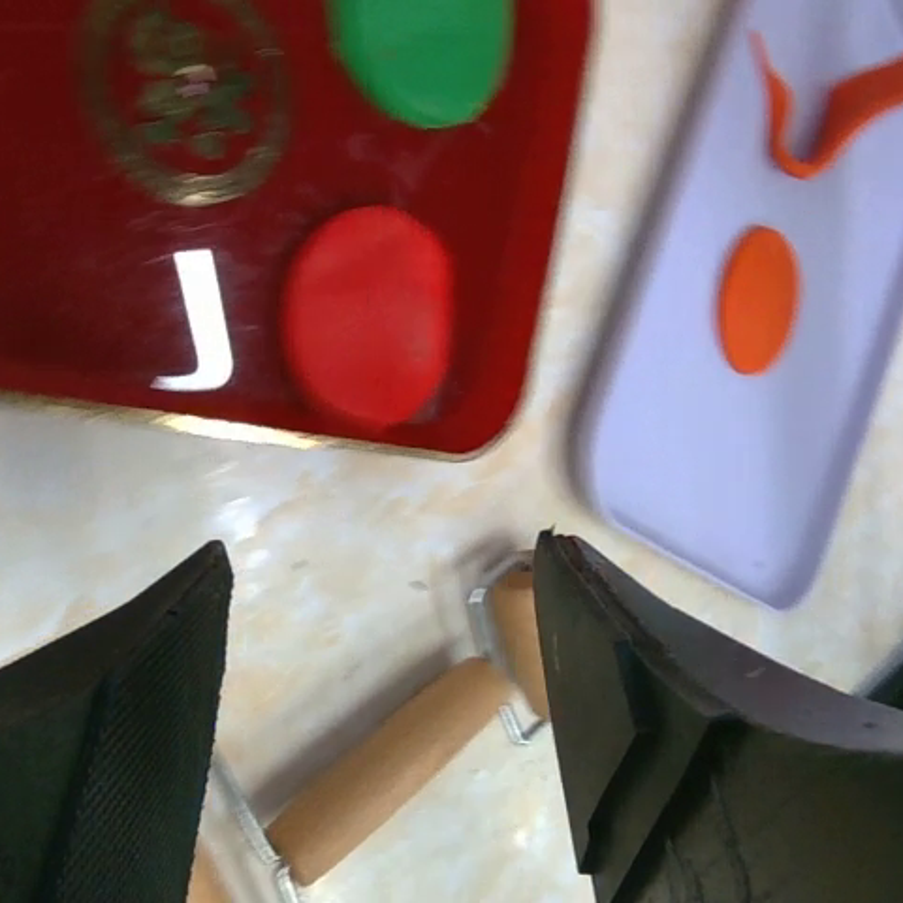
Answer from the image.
Input: Compute the distance along the gripper's forward axis from the finger tips to the green disc at (x=424, y=47). Give it in millimetres. Answer in a sentence.
Output: I'd say 155 millimeters.
Input: Is the pale lilac plastic board at (x=717, y=450) leftwards compared to the claw?
Output: No
Input: Looking down the gripper's axis, how far ahead of the tips is the pale lilac plastic board at (x=717, y=450)? Give it in millimetres. Tell me briefly.
Output: The pale lilac plastic board at (x=717, y=450): 160 millimeters.
Input: Give the lateral move that would center the gripper on the green disc at (x=424, y=47). Give it in millimetres. Tell me briefly.
Output: Looks like 8 millimeters to the right.
